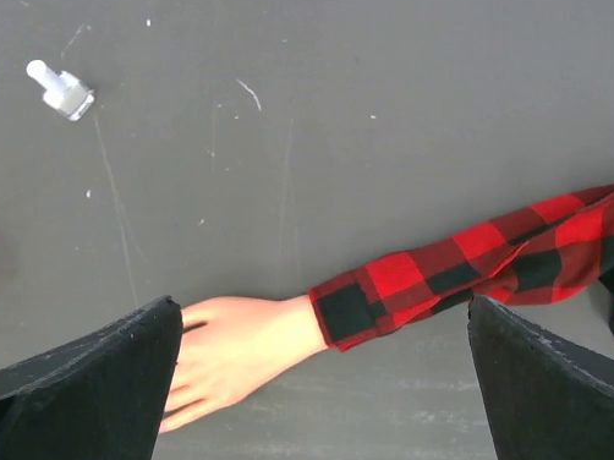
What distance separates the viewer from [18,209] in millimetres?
465

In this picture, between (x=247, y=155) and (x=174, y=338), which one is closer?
(x=174, y=338)

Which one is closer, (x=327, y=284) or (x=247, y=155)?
(x=327, y=284)

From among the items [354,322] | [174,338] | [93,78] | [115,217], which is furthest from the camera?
[93,78]

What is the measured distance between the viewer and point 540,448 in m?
0.093

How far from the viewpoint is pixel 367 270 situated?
14.91 inches

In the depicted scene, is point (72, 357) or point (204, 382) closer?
point (72, 357)

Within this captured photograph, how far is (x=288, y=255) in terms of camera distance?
43.1 centimetres

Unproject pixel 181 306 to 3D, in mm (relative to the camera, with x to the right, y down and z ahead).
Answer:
(-111, 68, 430)

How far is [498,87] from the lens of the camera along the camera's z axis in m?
0.452

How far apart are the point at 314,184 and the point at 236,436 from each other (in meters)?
0.229

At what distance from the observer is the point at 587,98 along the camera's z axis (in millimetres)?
442

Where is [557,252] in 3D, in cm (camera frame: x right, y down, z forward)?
(19.8, 1.8, 36.7)

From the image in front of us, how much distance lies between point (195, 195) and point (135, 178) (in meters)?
0.061

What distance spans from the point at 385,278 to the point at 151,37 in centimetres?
34.5

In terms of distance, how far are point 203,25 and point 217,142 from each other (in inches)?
5.14

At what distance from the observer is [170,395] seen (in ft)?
1.294

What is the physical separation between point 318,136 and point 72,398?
15.34 inches

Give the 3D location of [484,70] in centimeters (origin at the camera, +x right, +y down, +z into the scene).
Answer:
(17.3, -15.5, 45.8)

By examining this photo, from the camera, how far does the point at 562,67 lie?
17.78 inches

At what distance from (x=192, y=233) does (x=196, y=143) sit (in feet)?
0.287

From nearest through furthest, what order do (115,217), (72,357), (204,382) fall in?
(72,357), (204,382), (115,217)

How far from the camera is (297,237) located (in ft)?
1.425
